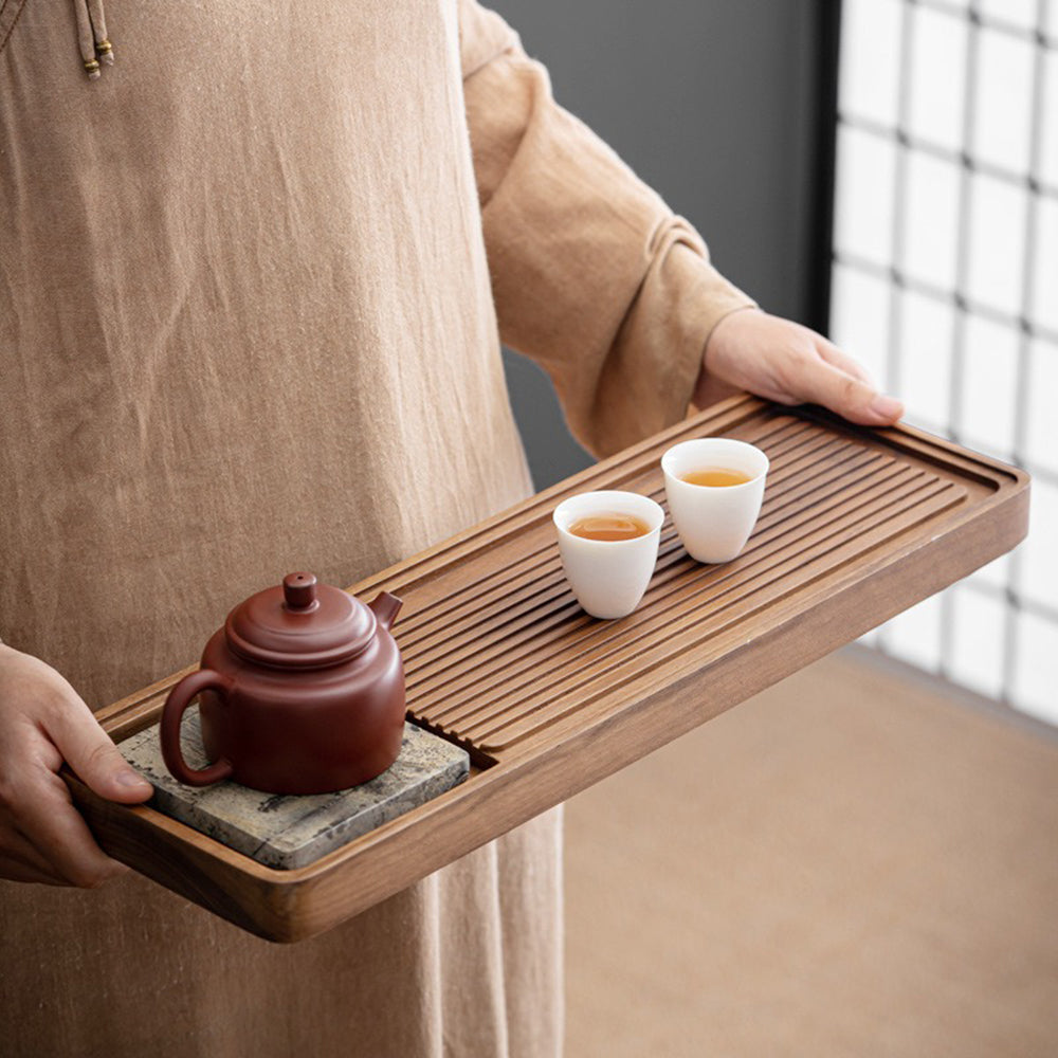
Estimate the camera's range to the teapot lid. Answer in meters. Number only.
1.41
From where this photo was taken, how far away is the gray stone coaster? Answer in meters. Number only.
1.40
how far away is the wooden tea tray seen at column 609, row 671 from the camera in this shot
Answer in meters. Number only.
1.52
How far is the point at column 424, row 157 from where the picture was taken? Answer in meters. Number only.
1.67
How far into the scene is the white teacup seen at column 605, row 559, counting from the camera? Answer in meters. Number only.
1.53
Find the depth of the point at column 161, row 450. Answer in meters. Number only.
1.58
